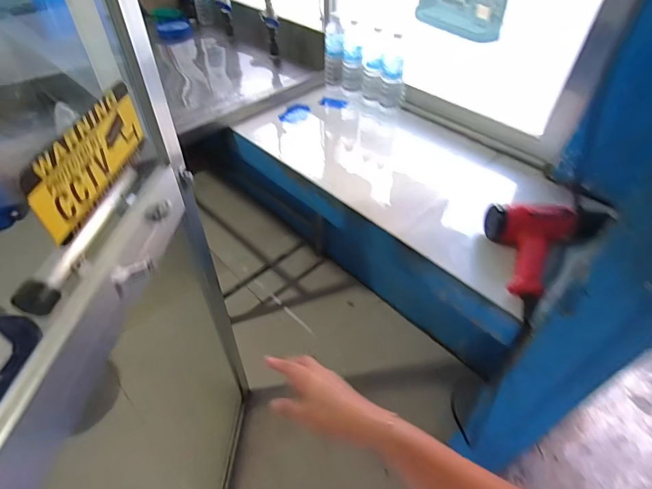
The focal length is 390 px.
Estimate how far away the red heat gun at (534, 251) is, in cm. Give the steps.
Opposite edges: (484, 217), (611, 217)
Real span ≈ 22.3 cm
Span in the image = 611 - 484 = 127 px
Depth = focal length × real span / span in the image = 390 × 22.3 / 127 = 68.5 cm
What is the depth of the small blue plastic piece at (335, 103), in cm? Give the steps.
Opposite edges: (320, 101), (346, 105)
Real span ≈ 8.4 cm
Span in the image = √((346 - 320)² + (105 - 101)²) = 26 px
Depth = focal length × real span / span in the image = 390 × 8.4 / 26 = 126.0 cm
